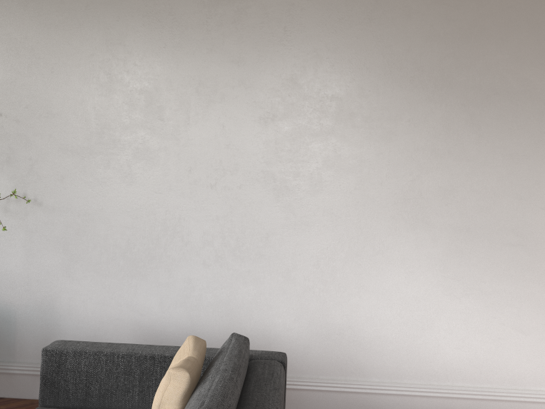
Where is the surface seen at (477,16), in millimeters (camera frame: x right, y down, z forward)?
(1334, -1227, 4128)

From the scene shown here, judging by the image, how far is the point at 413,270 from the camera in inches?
165

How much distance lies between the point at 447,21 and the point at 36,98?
277cm

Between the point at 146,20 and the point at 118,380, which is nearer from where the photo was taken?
the point at 118,380

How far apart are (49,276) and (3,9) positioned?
1823 millimetres

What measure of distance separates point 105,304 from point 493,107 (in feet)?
9.49

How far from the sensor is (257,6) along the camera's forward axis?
419 cm

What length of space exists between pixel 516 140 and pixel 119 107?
2626 mm

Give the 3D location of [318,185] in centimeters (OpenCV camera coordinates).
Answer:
(31, -13, 420)

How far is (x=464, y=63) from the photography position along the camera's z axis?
4.14 meters

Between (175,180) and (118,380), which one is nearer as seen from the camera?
(118,380)

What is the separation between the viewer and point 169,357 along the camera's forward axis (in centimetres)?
315

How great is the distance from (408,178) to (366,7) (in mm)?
1151

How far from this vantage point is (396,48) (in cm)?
415

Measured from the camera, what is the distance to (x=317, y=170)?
419 centimetres

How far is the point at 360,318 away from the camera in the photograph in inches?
166

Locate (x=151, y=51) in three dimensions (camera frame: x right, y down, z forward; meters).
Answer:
(-0.80, -1.02, 4.22)

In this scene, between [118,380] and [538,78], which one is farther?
[538,78]

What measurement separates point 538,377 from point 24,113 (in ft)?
12.6

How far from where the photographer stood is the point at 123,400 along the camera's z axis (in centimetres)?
316

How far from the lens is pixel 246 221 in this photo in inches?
166
